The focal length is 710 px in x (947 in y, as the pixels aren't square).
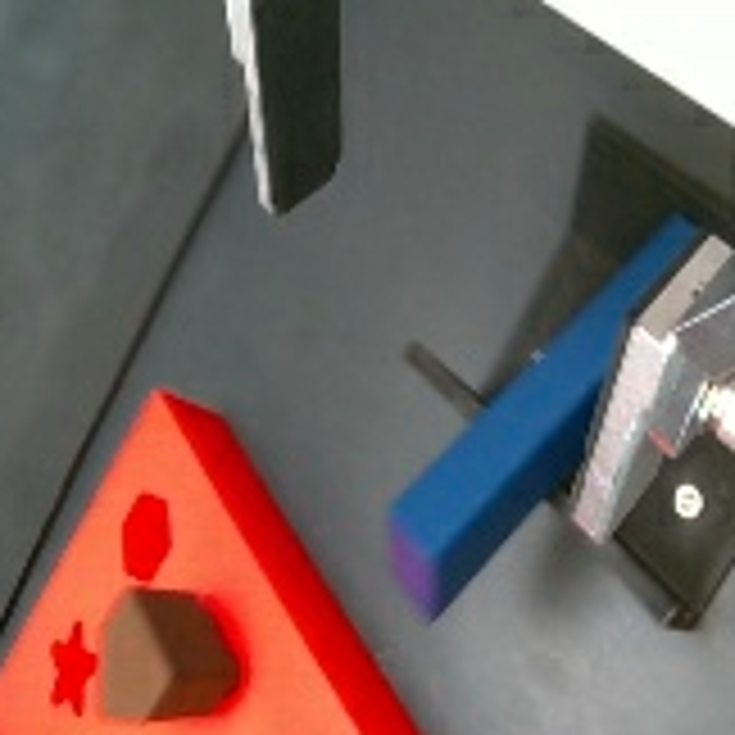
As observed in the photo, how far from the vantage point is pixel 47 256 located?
0.44 metres

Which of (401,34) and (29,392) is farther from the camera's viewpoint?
(29,392)

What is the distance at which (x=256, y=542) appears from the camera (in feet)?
1.11

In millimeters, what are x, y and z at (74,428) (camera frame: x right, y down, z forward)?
(-189, 30, 464)

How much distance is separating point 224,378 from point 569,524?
0.701 ft

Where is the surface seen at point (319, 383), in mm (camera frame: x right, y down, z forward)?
(-26, 7, 388)

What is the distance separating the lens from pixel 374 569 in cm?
34.9

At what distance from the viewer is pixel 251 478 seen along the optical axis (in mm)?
387

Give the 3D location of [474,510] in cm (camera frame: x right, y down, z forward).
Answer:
(3.3, 3.3, 21.4)

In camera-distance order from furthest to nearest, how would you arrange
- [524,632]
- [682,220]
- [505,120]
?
[505,120], [524,632], [682,220]

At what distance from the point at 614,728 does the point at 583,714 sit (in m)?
0.01

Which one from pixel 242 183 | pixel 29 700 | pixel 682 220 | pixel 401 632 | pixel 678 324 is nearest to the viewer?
pixel 678 324

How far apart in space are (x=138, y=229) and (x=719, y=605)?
1.170 ft

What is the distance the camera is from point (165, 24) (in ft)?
1.40

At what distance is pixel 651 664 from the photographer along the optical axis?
277mm

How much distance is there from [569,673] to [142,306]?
30.7 cm

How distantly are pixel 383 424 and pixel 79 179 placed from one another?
22.1 centimetres

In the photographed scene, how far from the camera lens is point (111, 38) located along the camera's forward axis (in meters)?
0.42

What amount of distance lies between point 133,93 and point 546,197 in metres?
0.25

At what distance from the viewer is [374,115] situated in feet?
1.33

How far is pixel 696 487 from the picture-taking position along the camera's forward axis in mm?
275

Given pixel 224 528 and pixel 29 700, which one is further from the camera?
pixel 29 700

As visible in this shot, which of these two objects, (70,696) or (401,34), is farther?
(401,34)
